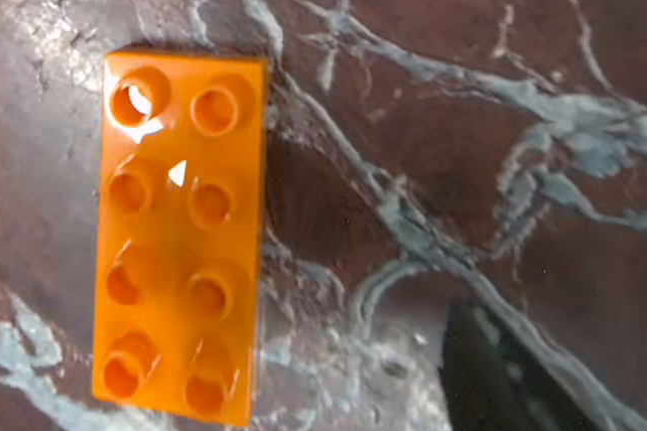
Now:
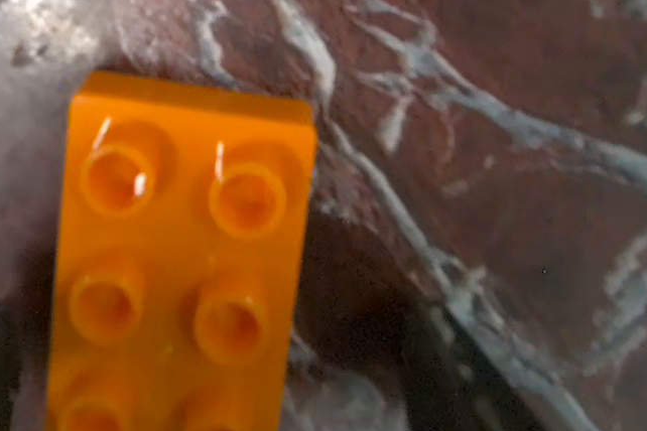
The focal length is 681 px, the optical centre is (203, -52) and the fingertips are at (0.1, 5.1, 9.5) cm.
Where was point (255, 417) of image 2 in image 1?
[232, 269]
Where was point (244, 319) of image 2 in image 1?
[219, 197]
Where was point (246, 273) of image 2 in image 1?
[218, 163]
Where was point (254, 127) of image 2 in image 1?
[221, 66]
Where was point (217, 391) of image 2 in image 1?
[204, 252]
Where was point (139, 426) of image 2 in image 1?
[154, 285]
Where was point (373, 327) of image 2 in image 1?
[329, 228]
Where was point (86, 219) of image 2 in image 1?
[112, 134]
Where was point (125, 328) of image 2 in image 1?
[140, 210]
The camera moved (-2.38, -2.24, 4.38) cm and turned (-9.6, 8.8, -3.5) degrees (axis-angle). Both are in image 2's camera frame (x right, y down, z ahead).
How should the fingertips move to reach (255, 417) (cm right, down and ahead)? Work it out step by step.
Match in image 1: (232, 269)
Lens distortion: small
Without the rotation = (232, 269) rotated by (9.6, -8.8, 3.5) degrees = (113, 138)
Disparity in y = 138 - 417 = -279 px
Pixels from centre = 138 - (-52) = 190 px
Depth = (focal length · move down - pixels from centre · move ahead) / disparity = (681 · (-2.24) - 190 · 4.38) / (-279) = (-1525.44 - 832.2) / (-279) = -2357.64 / (-279) = 8.5 cm
Right of the camera ≈ 0.6 cm
Down from the camera ≈ 5.5 cm
Offset = (right, down, depth) - fingertips = (0.6, 5.5, 8.5) - (0.1, 5.1, 9.5) = (0.5, 0.4, -1.0) cm
Between the fingers? yes
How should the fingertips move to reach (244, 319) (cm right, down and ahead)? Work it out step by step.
Match in image 1: (219, 197)
Lens distortion: small
Without the rotation = (219, 197) rotated by (9.6, -8.8, 3.5) degrees = (104, 73)
Disparity in y = 73 - 319 = -246 px
Pixels from centre = 73 - (-52) = 125 px
Depth = (focal length · move down - pixels from centre · move ahead) / disparity = (681 · (-2.24) - 125 · 4.38) / (-246) = (-1525.44 - 547.5) / (-246) = -2072.94 / (-246) = 8.4 cm
Right of the camera ≈ 0.5 cm
Down from the camera ≈ 4.3 cm
Offset = (right, down, depth) - fingertips = (0.5, 4.3, 8.4) - (0.1, 5.1, 9.5) = (0.4, -0.8, -1.1) cm
Between the fingers? maybe
